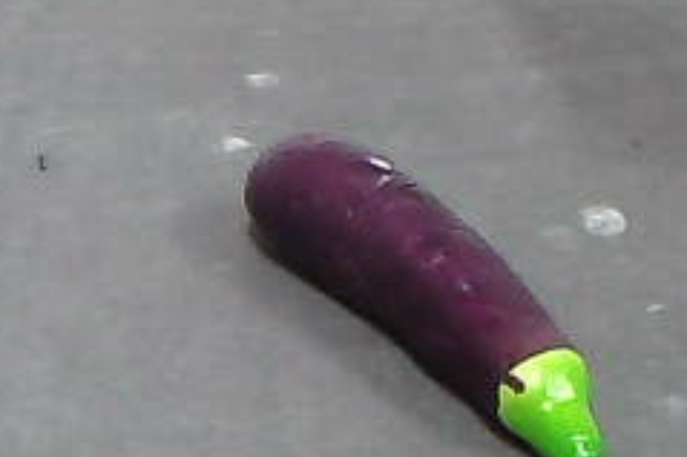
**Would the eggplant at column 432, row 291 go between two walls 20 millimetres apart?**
No

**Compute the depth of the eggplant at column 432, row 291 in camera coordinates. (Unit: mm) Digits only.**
365

